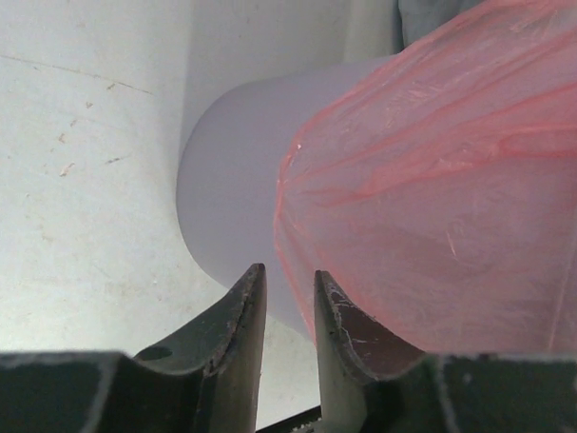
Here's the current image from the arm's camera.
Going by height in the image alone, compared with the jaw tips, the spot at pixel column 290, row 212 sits higher.
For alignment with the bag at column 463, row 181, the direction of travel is right.
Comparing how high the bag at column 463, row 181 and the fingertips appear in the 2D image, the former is higher.
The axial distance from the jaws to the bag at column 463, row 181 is 0.8 inches.
